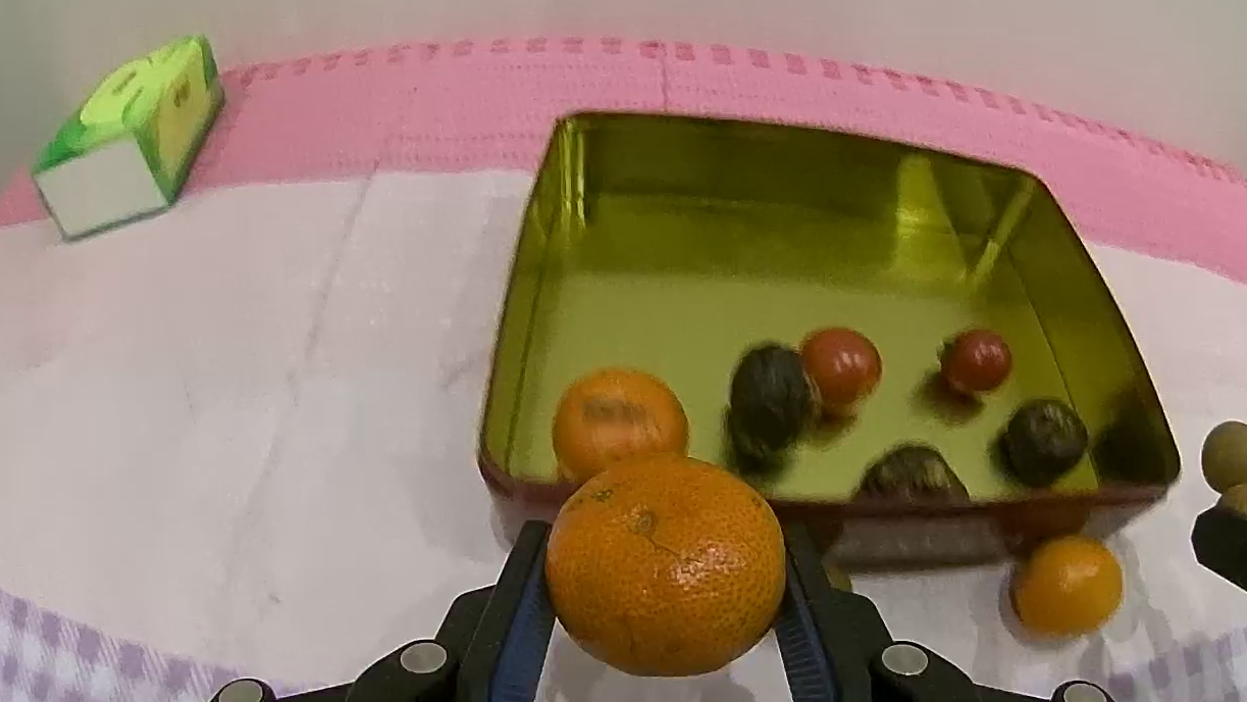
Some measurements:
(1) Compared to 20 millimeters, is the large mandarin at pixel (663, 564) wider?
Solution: Yes
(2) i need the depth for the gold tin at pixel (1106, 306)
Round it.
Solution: That's 0.21 meters.
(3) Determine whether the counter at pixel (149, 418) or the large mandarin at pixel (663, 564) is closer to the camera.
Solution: The large mandarin sits closer.
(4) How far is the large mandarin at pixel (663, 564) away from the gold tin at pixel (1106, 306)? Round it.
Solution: Close to 0.23 meters.
